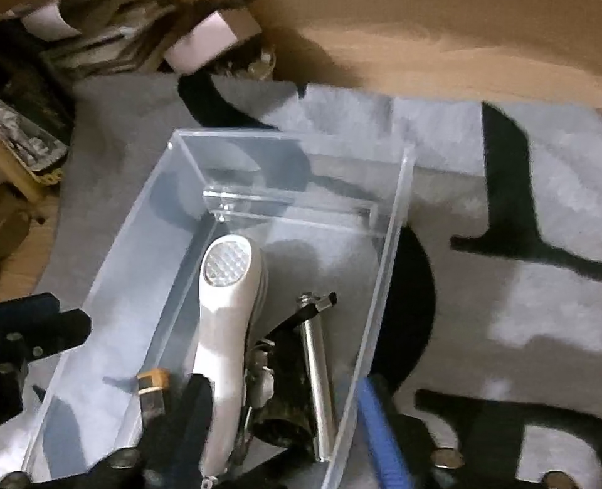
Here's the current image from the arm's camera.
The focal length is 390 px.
Which is farther out, point 397,378 or point 236,182? -> Point 236,182
Which is the more faraway one, point 591,332 or point 264,59? -> Point 264,59
How far apart, point to point, are point 313,488 and point 397,378? (in m) -> 0.082 m
checking depth order, point 313,488 or point 473,81 nearer the camera? -> Point 313,488
From where this photo was taken, how far away is point 229,315? (in m) -> 0.221 m
How far is point 264,59 to point 229,315? (in m) -> 0.246 m
